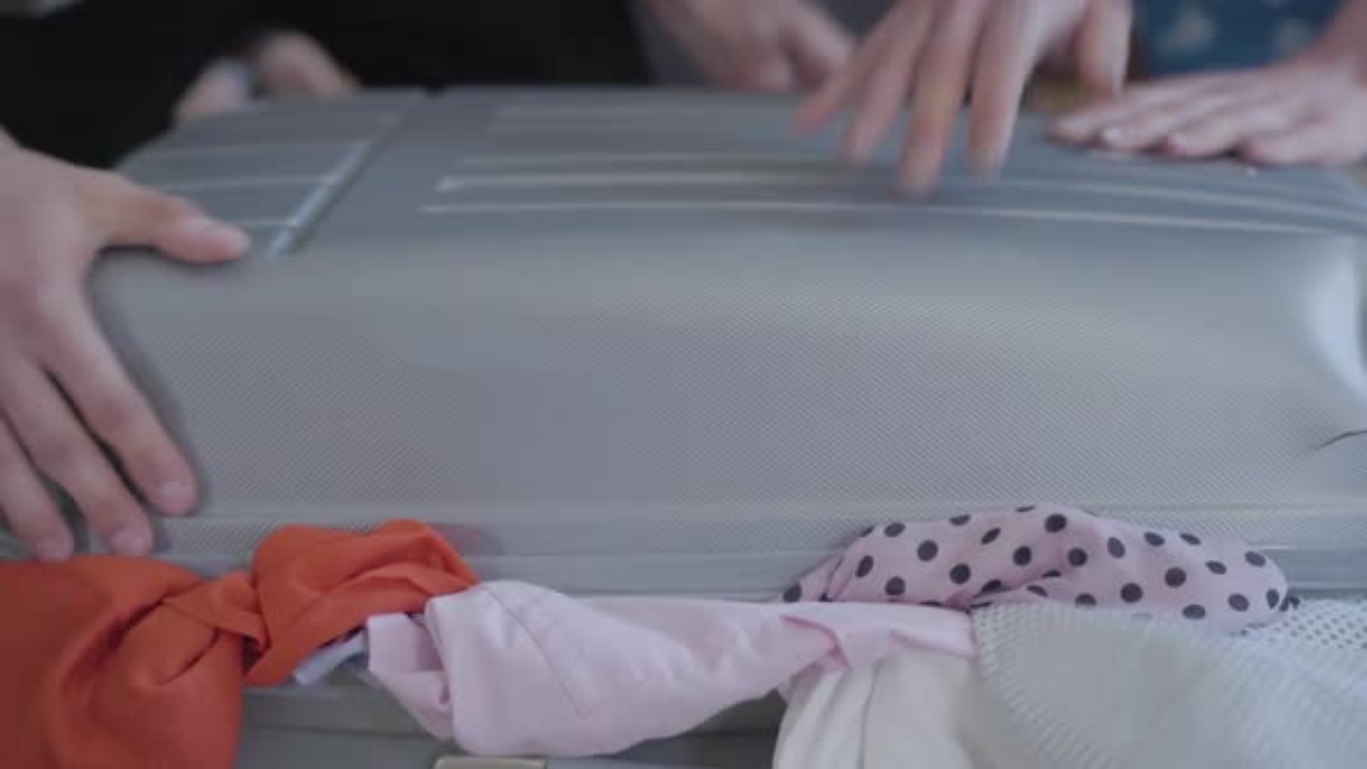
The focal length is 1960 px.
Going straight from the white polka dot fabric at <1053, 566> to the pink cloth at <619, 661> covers 206 mm.
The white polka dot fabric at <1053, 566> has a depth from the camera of 912 mm.
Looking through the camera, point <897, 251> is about 937 mm away.
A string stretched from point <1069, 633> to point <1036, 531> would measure 62 mm.
